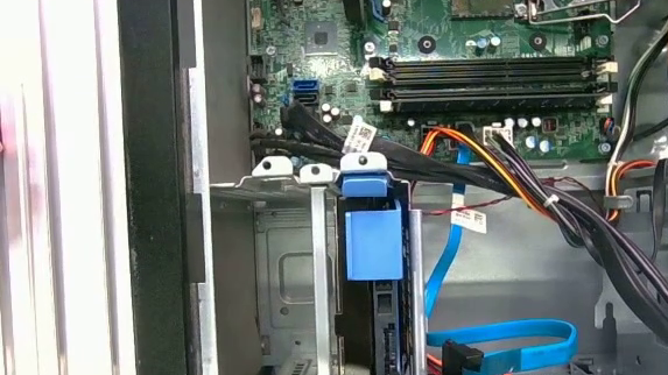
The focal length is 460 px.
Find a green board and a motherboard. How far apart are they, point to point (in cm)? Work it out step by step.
Green board: at (281, 33), depth: about 31.1 cm
Motherboard: at (410, 39), depth: about 31.2 cm
Offset in the image plane: about 8.8 cm
Depth offset = 31.2 - 31.1 = 0.1 cm
Straight-line distance = sqrt(offset in the image plane^2 + depth offset^2) = sqrt(8.8^2 + 0.1^2) = 8.8 cm
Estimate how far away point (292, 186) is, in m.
0.20
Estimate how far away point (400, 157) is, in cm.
24.8
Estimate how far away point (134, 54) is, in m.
0.16
